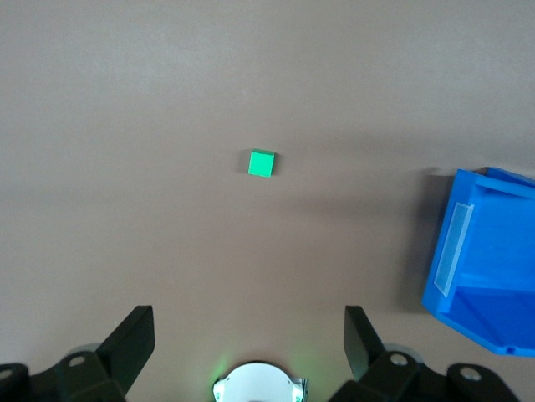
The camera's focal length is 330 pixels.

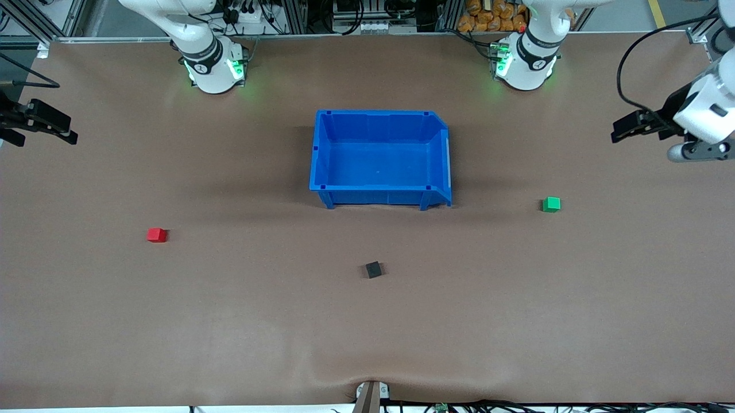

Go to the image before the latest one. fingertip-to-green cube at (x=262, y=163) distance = 0.360 metres
